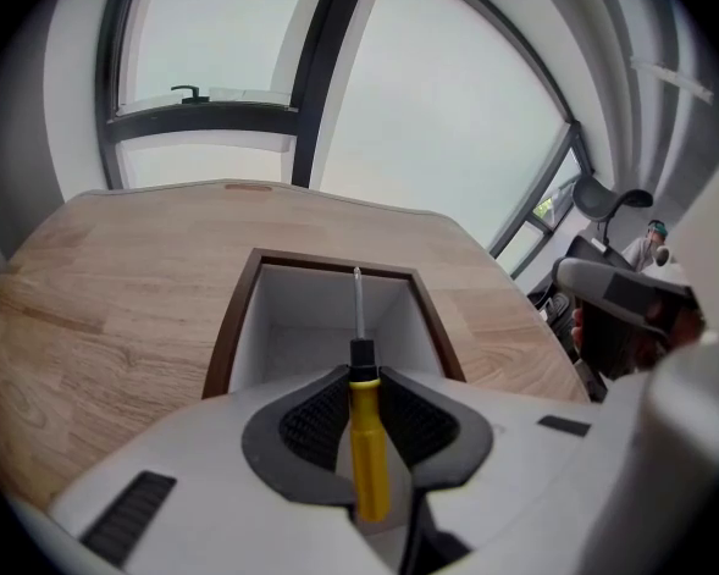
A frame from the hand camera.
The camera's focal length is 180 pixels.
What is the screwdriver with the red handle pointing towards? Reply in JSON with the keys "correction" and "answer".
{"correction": "The screwdriver's handle is yellow, not red.", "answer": "Its tip points away from the camera, towards the windows."}
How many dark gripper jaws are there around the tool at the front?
There are two gripper jaws.
Find the distance between the surface at [195, 283] and the camera. Use meters. Reply in plain English.
It's 0.18m away.
Verify: the brown-rimmed white box at [232, 318] has smaller depth from the camera than the surface at [529, 260].
yep
Looking at this photo, what's the depth of the surface at [518, 247] in meters? Reply in plain English.
Roughly 1.55m.
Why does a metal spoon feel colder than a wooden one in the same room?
Metal conducts heat away from your hand faster than wood does.
what is distance of the surface at [413, 302] to the camera
Use meters. Reply in plain English.
It's roughly 0.13m from the lens.
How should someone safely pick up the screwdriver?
Hold it by the handle and keep the metal tip pointed away from people.
